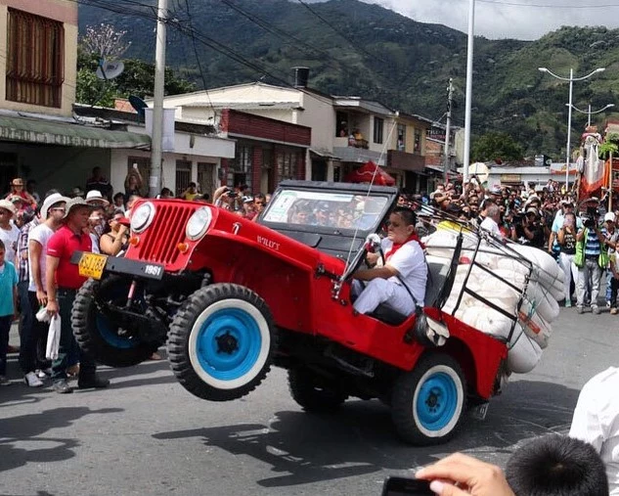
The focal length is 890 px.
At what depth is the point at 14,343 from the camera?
10.8m

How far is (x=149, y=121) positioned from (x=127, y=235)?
12121 millimetres

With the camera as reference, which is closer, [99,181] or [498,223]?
[498,223]

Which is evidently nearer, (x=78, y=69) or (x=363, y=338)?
(x=363, y=338)

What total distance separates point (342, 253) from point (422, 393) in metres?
1.25

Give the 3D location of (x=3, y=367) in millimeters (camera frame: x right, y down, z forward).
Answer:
(-2959, 1153, 8602)

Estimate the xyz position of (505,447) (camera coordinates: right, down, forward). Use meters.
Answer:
(1.56, 1.59, 7.11)

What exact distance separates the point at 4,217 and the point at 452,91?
31277 mm

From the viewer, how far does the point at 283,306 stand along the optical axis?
5.99 meters

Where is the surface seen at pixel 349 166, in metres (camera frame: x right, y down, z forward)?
(2.08, -4.22, 46.25)

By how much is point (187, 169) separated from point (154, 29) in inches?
320

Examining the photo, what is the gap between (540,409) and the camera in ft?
27.7

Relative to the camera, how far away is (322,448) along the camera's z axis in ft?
22.2

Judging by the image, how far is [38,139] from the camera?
62.7ft

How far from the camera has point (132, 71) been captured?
171 feet

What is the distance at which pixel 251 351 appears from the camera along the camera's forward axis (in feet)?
18.1

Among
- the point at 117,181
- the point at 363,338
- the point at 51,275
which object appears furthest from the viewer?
the point at 117,181

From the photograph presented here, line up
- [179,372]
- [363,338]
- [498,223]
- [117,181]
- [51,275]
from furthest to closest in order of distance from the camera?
1. [117,181]
2. [498,223]
3. [51,275]
4. [363,338]
5. [179,372]

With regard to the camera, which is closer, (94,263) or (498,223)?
(94,263)

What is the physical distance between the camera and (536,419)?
26.5ft

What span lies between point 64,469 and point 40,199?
1507 centimetres

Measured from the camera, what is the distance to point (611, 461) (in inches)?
110

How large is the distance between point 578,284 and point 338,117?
29833mm
